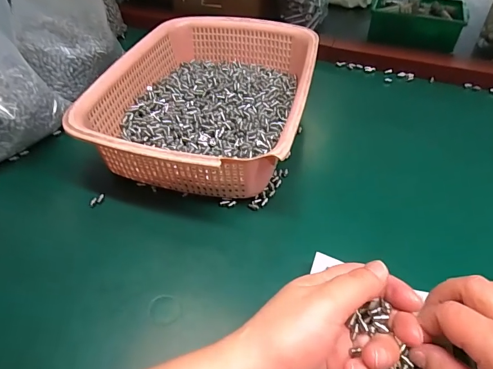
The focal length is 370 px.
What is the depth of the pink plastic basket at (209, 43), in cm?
42.8
